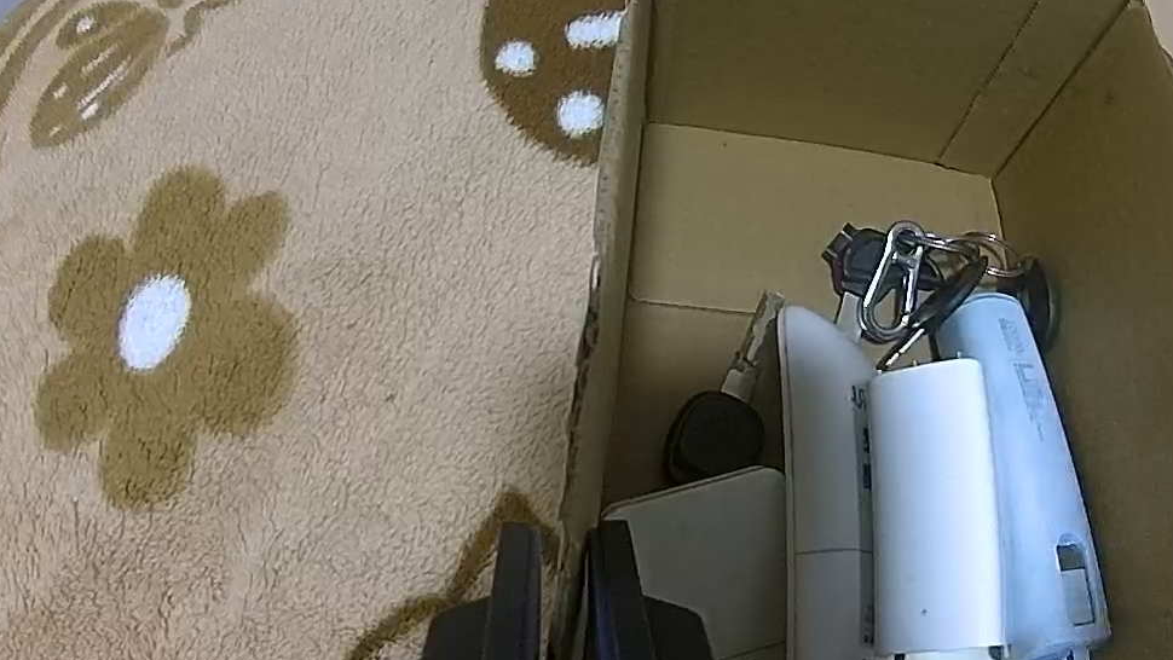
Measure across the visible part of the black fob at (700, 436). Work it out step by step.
True size ≈ 2.9 cm
Endpoints: (664, 445), (762, 421)
Apparent size = √((762 − 664)² + (445 − 421)²) = 101 px
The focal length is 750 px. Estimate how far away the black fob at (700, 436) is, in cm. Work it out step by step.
Distance = focal length × true size ÷ apparent size = 750 × 2.9 ÷ 101 = 21.5 cm
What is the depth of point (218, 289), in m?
0.240
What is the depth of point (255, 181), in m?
0.256
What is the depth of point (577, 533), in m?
0.111
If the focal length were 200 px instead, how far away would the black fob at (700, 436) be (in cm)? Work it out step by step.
Distance = focal length × true size ÷ apparent size = 200 × 2.9 ÷ 101 = 5.7 cm
